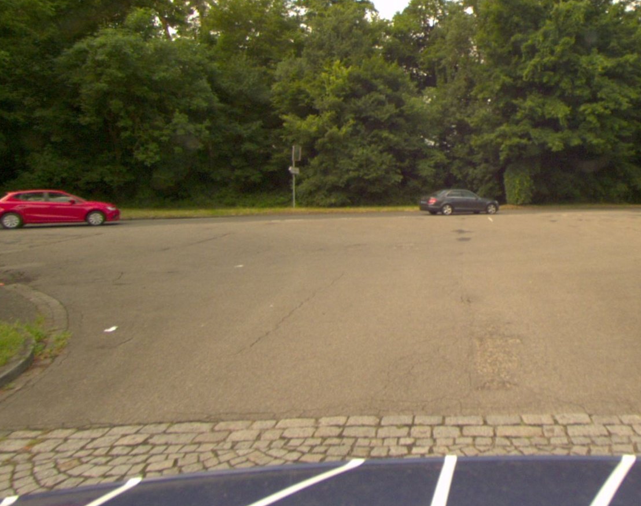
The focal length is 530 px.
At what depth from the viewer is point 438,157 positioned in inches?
1521

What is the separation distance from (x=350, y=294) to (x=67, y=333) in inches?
144

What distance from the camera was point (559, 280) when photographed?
8.40 metres

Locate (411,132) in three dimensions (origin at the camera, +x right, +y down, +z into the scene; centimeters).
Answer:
(703, -912, 3922)

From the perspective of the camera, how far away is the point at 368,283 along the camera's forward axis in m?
9.44

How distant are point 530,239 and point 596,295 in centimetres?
765

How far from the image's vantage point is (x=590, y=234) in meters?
16.3

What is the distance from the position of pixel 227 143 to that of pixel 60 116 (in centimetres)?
1271

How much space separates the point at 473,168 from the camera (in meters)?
37.7

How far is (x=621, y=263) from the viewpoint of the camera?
32.6 feet

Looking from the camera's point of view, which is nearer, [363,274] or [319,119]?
[363,274]

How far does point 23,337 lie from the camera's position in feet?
24.4

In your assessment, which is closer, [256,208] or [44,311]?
[44,311]

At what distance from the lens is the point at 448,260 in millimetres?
11465

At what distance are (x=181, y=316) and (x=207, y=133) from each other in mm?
28123

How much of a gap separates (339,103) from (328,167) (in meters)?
4.61

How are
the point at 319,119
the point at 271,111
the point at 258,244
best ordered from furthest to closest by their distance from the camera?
the point at 271,111 → the point at 319,119 → the point at 258,244

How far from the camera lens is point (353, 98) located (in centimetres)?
4061

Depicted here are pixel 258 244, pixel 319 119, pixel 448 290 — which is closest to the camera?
pixel 448 290

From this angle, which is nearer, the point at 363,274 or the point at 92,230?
the point at 363,274

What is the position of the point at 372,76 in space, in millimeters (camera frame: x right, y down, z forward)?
(3909, -12997, 37957)

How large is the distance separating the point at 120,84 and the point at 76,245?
18368mm

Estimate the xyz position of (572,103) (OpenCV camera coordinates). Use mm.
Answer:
(17470, -10292, 32973)
